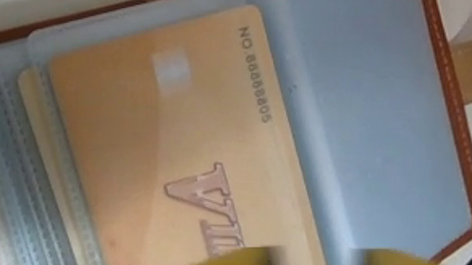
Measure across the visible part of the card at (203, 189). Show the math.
Actual size: about 5.4 cm
Edges: (91, 219), (299, 165)
Apparent size = sqrt((299 - 91)^2 + (219 - 165)^2) = 215 px
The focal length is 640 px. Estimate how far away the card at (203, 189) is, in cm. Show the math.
Depth = focal length * actual size / apparent size = 640 * 5.4 / 215 = 16.1 cm
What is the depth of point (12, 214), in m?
0.131
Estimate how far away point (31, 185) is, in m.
0.133
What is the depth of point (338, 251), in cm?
17.5
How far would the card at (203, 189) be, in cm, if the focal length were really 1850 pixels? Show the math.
Depth = focal length * actual size / apparent size = 1850 * 5.4 / 215 = 46.5 cm
